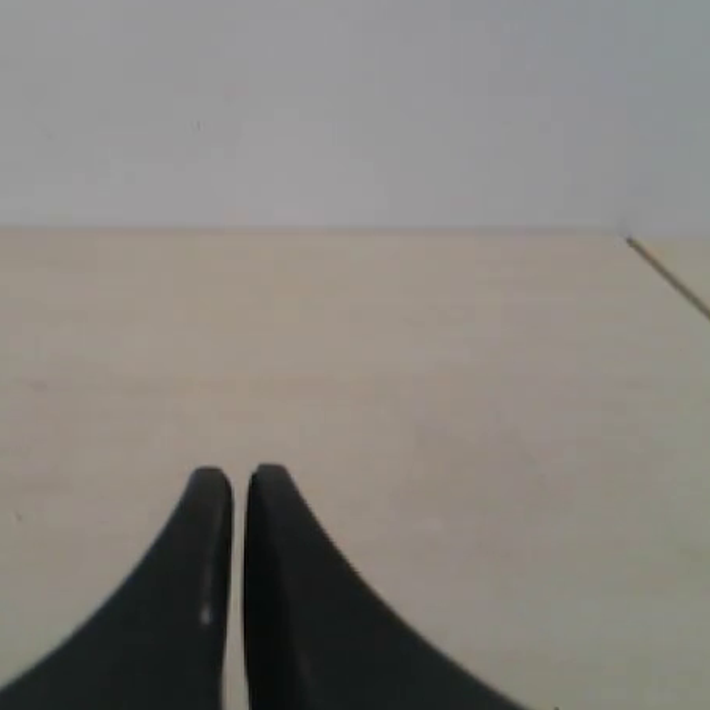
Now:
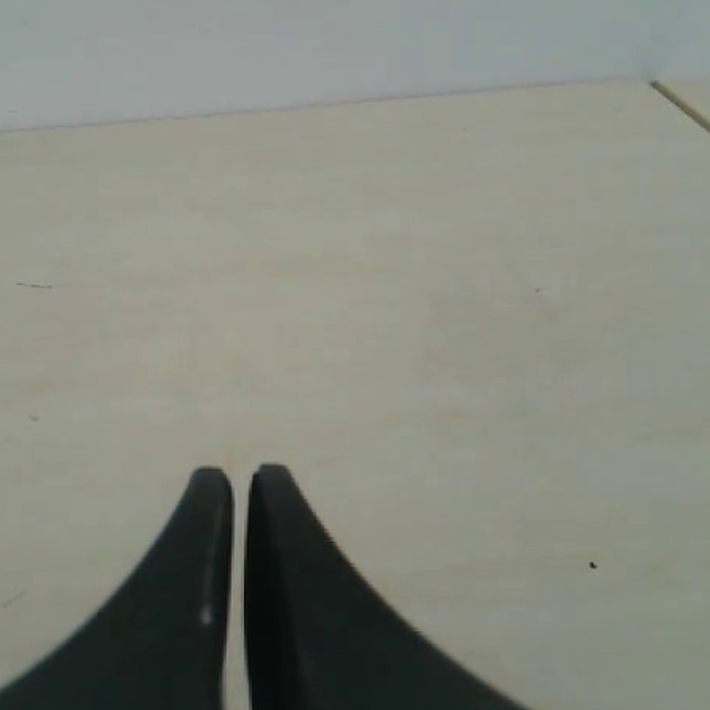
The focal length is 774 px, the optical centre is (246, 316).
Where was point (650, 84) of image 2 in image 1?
[627, 240]
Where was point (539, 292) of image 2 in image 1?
[514, 433]
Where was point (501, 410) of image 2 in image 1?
[472, 550]
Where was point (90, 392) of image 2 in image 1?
[77, 496]
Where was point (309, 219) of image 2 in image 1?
[301, 340]
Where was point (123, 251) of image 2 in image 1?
[121, 355]
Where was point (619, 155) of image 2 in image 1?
[595, 305]
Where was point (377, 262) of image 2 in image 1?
[362, 389]
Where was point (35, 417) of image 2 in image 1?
[20, 517]
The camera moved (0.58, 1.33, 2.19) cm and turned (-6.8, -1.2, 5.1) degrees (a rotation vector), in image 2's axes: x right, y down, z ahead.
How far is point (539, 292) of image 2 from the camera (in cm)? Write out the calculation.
Same point in image 1: (514, 433)
Lens distortion: small
Corrected for the turn = (514, 433) rotated by (6.8, 1.2, -5.1) degrees = (535, 316)
Parallax in y = 316 - 292 = 24 px
Pixels from centre = 316 - 316 = 0 px
Depth = (focal length * move down - pixels from centre * move ahead) / parallax = (774 * 1.33 - 0 * 2.19) / 24 = (1029.42 - 0) / 24 = 1029.42 / 24 = 42.9 cm
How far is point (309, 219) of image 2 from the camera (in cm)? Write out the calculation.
Same point in image 1: (301, 340)
Lens distortion: small
Corrected for the turn = (301, 340) rotated by (6.8, 1.2, -5.1) degrees = (315, 242)
Parallax in y = 242 - 219 = 23 px
Pixels from centre = 242 - 316 = -74 px
Depth = (focal length * move down - pixels from centre * move ahead) / parallax = (774 * 1.33 - (-74) * 2.19) / 23 = (1029.42 - (-162.06)) / 23 = 1191.48 / 23 = 51.8 cm
